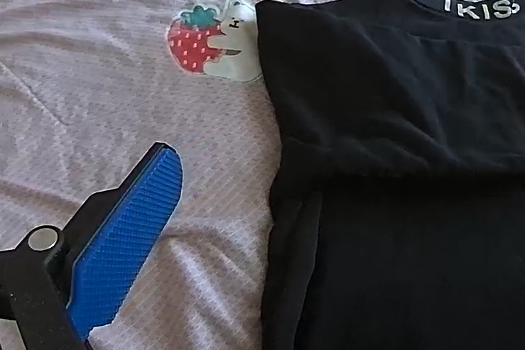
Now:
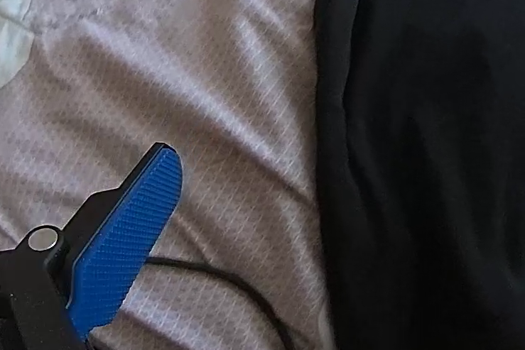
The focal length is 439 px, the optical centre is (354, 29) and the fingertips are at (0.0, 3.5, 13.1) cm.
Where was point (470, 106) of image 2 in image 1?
out of view
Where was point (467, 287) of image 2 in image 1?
out of view
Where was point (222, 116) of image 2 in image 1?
out of view
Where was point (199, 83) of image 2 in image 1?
out of view
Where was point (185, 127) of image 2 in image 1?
out of view
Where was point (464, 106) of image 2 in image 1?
out of view
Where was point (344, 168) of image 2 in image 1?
out of view
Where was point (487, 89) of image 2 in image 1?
out of view
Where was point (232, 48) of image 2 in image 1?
[185, 339]
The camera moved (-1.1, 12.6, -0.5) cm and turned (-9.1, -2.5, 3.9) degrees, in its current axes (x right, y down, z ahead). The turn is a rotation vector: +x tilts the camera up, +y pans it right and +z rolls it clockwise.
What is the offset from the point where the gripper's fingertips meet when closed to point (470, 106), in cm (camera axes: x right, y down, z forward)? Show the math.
Match in image 1: out of view, so can't triangulate
Depth by eye: about 20.0 cm
Right of the camera: about 5.5 cm
Down from the camera: about 3.6 cm
Offset = (right, down, depth) - fingertips = (5.5, 3.6, 20.0) - (0.0, 3.5, 13.1) = (5.5, 0.1, 6.9) cm
Would the fingertips close on that exact spot? no
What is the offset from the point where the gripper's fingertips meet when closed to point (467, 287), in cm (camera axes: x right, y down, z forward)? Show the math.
Match in image 1: out of view, so can't triangulate
Depth by eye: about 15.8 cm
Right of the camera: about 4.8 cm
Down from the camera: about 10.9 cm
Offset = (right, down, depth) - fingertips = (4.8, 10.9, 15.8) - (0.0, 3.5, 13.1) = (4.8, 7.4, 2.7) cm
Would the fingertips close on that exact spot? no
